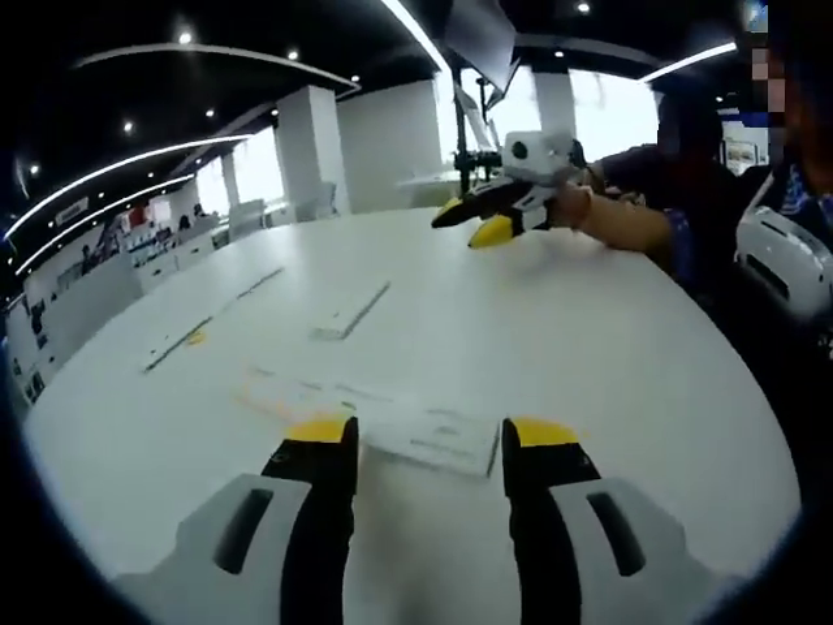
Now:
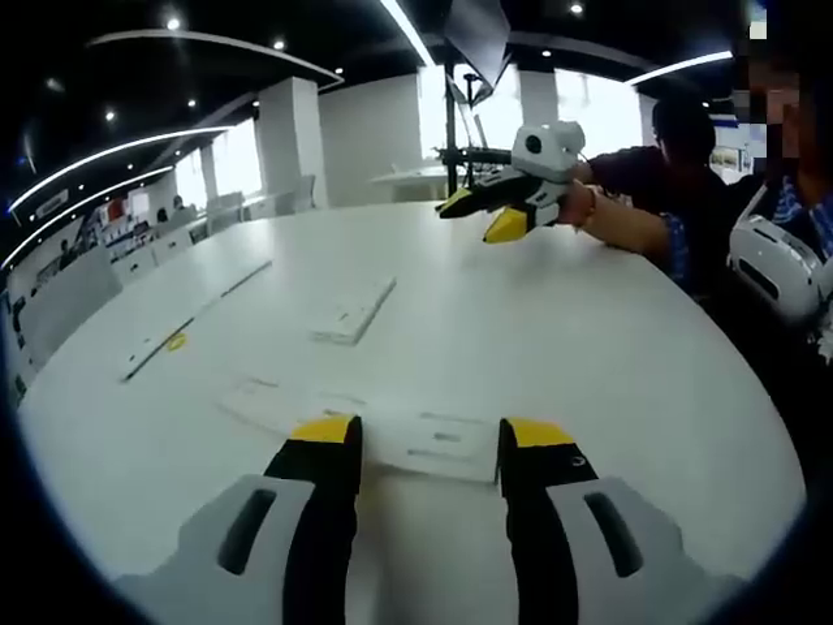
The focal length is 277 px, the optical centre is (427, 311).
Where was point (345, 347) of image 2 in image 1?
[340, 342]
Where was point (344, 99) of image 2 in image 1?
[362, 106]
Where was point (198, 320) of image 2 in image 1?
[216, 319]
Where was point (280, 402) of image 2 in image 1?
[277, 386]
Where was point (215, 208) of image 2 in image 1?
[237, 215]
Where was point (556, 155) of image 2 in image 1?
[543, 159]
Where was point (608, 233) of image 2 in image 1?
[607, 234]
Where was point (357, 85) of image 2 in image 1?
[374, 91]
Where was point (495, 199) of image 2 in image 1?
[486, 206]
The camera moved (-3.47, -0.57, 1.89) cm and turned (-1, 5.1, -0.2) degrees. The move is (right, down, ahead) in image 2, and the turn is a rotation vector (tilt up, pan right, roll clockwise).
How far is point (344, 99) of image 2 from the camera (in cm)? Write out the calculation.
In image 1: (362, 106)
Lens distortion: too large to triangulate
Estimated depth ≈ 381.6 cm
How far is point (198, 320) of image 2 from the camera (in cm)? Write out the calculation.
In image 1: (216, 319)
Lens distortion: too large to triangulate
Estimated depth ≈ 26.2 cm
